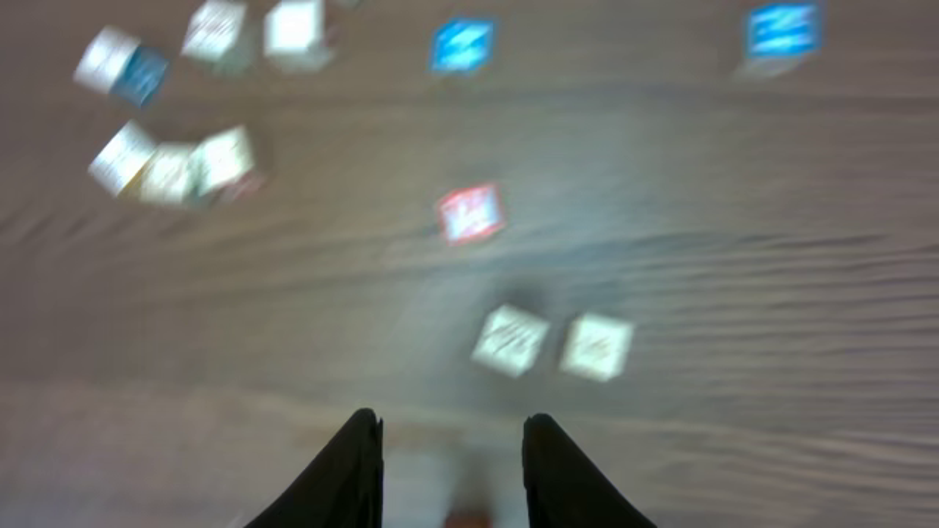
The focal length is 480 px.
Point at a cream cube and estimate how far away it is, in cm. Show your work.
Pixel: (514, 330)
Edges: (483, 330), (538, 352)
Span in the image = sqrt((538 - 483)^2 + (352 - 330)^2) = 59 px
Physical span: about 3.4 cm
Depth = focal length * physical span / span in the image = 480 * 3.4 / 59 = 27.7 cm
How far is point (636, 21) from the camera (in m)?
0.316
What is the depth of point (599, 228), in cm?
30.7
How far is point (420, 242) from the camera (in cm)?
31.9
